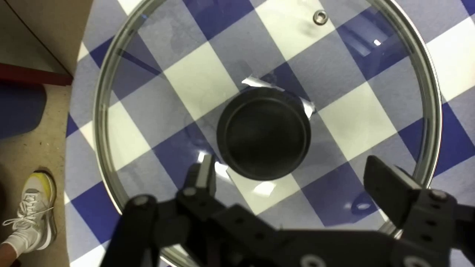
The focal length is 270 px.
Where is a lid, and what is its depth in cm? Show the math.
Position in the image: (340, 96)
Edges: (95, 104), (440, 118)
Apparent size = √((440 - 95)² + (118 - 104)²) = 345 px
Real size ≈ 25.1 cm
Distance from the camera = focal length · real size / apparent size = 270 · 25.1 / 345 = 19.6 cm
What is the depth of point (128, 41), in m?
0.202
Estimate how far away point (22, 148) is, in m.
1.004
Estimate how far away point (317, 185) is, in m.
0.207
